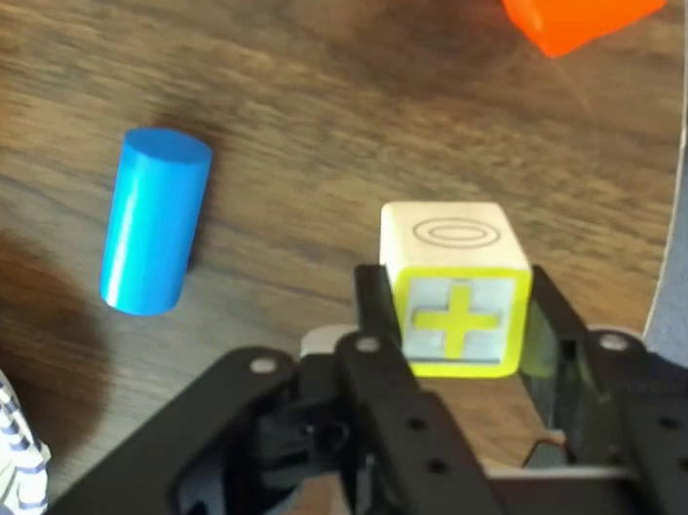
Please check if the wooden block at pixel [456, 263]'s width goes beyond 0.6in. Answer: yes
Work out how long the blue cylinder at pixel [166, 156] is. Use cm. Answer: 6.6cm
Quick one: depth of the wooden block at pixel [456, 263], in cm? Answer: 15.1cm
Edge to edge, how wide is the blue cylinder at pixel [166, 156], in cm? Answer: 2.9cm
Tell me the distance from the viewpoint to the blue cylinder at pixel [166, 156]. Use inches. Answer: 9.2in
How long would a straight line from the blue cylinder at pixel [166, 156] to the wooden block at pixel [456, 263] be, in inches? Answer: 4.7in
